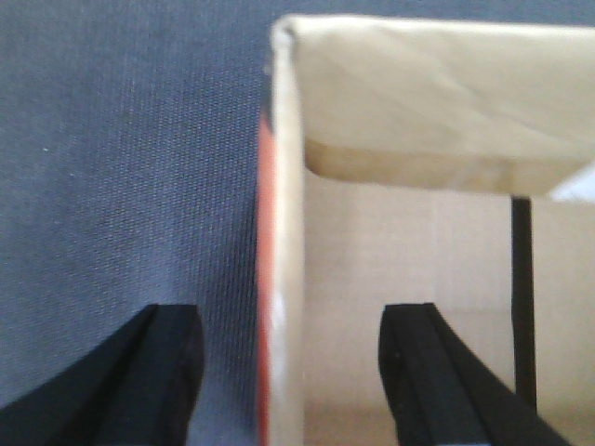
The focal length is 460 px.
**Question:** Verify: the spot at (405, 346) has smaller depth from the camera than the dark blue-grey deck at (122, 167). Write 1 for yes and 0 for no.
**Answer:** 1

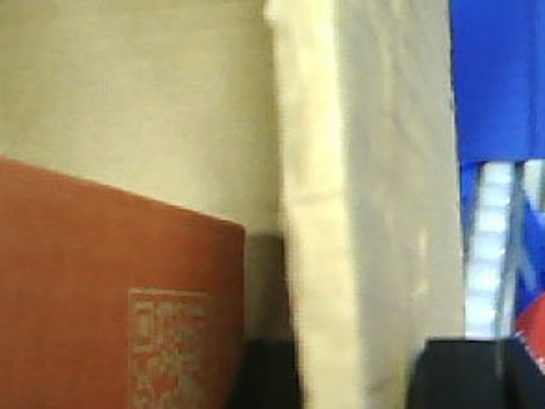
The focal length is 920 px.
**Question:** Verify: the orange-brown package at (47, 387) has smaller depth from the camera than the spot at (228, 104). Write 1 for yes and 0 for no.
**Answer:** 1

